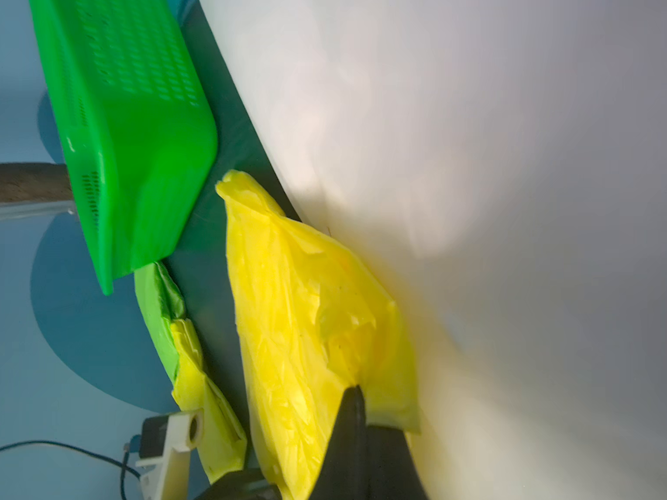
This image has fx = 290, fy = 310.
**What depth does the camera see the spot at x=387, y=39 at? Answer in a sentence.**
Seen from the camera, the spot at x=387, y=39 lies at a depth of 8.4 centimetres.

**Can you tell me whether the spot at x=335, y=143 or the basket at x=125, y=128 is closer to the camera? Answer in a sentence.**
In the depth comparison of the spot at x=335, y=143 and the basket at x=125, y=128, the closer one is the spot at x=335, y=143.

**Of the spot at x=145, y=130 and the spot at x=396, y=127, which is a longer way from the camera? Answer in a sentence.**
Seen from the camera, of the spot at x=145, y=130 and the spot at x=396, y=127 the further one is the spot at x=145, y=130.

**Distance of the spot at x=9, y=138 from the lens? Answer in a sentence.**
The scene depth at the spot at x=9, y=138 is 59.7 centimetres.

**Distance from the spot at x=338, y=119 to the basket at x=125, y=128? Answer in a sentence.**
The distance of the basket at x=125, y=128 from the spot at x=338, y=119 is about 18.9 centimetres.

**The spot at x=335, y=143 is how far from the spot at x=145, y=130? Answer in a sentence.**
The vector from the spot at x=145, y=130 to the spot at x=335, y=143 has a length of 18.9 centimetres.

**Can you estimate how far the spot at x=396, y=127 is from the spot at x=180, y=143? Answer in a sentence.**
Going straight from the spot at x=180, y=143 to the spot at x=396, y=127 covers 22.1 centimetres.

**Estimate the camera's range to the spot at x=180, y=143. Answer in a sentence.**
The distance between the lens and the spot at x=180, y=143 is 25.1 centimetres.

